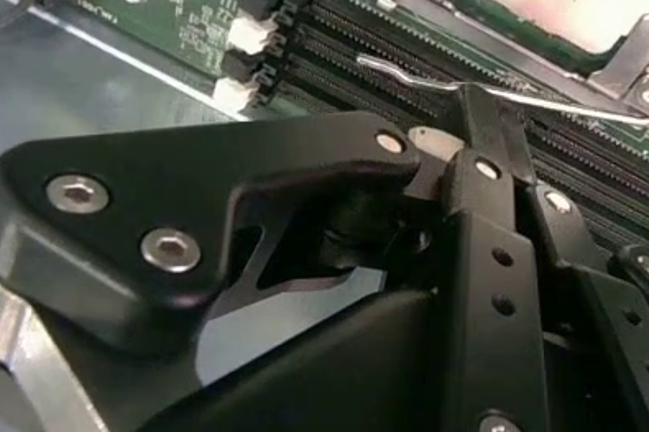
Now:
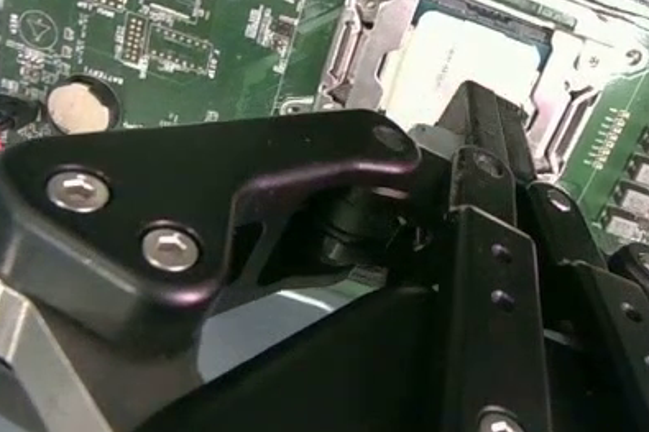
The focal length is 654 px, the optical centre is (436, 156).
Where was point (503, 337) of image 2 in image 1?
on the gripper
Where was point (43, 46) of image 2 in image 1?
out of view
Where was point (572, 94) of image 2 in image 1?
out of view
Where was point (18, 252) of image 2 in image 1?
on the gripper
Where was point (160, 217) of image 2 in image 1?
on the gripper
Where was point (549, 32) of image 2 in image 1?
out of view
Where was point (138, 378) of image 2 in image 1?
on the gripper
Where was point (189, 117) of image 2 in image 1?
out of view
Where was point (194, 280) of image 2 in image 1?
on the gripper
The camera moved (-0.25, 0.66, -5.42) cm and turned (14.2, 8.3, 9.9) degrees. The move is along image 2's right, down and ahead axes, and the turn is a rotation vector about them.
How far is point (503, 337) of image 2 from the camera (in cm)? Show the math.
In image 1: it moves with the camera, so can't triangulate
Depth by eye ≈ 7.9 cm
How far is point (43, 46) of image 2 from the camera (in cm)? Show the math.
In image 1: out of view, so can't triangulate
Depth by eye ≈ 20.9 cm
